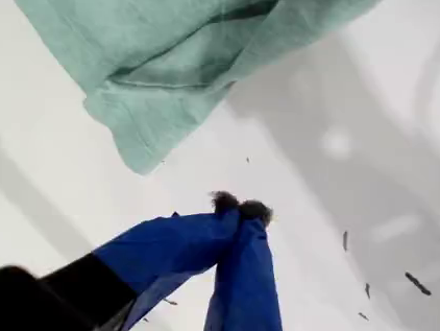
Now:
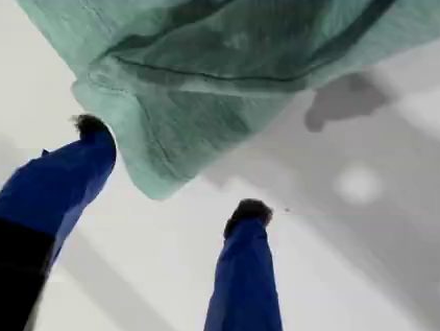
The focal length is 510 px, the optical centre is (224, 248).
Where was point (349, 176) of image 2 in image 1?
[201, 124]
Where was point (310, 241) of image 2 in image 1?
[185, 170]
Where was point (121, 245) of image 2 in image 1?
[70, 186]
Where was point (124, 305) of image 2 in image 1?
[73, 235]
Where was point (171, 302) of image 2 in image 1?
[104, 227]
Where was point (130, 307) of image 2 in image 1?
[77, 236]
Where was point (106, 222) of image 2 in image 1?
[61, 170]
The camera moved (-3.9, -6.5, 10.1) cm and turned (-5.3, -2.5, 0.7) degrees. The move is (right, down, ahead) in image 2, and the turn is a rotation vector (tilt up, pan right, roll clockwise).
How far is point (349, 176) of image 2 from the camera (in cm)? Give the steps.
Same point in image 1: (201, 124)
Lens distortion: small
Without the rotation = (201, 124) rotated by (5.3, 2.5, -0.7) degrees = (221, 73)
Shift in x = 221 - 349 = -128 px
Pixels from centre = 221 - 224 = -3 px
Depth = (focal length · move right - pixels from centre · move ahead) / shift = (510 · (-3.9) - (-3) · 10.1) / (-128) = (-1989 - (-30.3)) / (-128) = -1958.7 / (-128) = 15.3 cm
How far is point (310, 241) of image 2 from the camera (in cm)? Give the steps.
Same point in image 1: (185, 170)
Lens distortion: small
Without the rotation = (185, 170) rotated by (5.3, 2.5, -0.7) degrees = (206, 121)
Shift in y = 121 - 241 = -120 px
Pixels from centre = 121 - 248 = -127 px
Depth = (focal length · move down - pixels from centre · move ahead) / shift = (510 · (-6.5) - (-127) · 10.1) / (-120) = (-3315 - (-1282.7)) / (-120) = -2032.3 / (-120) = 16.9 cm
